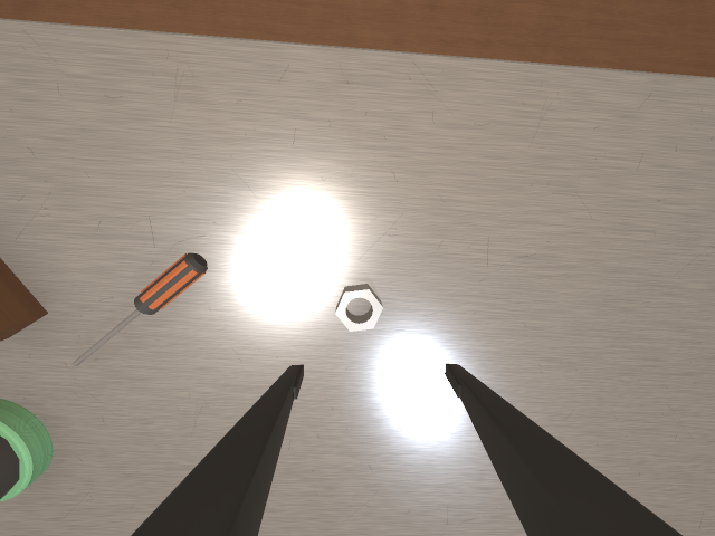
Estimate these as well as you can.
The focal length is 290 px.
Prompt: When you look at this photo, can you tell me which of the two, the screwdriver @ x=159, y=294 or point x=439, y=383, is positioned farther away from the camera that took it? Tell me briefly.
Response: It would be point x=439, y=383.

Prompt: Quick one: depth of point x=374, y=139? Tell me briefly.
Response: It's about 214 millimetres away.

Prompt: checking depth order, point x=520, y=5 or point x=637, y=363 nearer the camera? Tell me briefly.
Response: Pretty sure it's point x=637, y=363.

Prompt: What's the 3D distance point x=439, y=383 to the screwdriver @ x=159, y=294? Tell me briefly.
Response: About 237 millimetres, straight-line.

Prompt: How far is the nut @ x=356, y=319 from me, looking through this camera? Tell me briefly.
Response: It's roughly 232 millimetres from the lens.

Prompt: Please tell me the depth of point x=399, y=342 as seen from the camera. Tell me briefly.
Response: Roughly 247 millimetres.

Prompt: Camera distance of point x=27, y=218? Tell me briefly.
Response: About 218 millimetres from the camera.

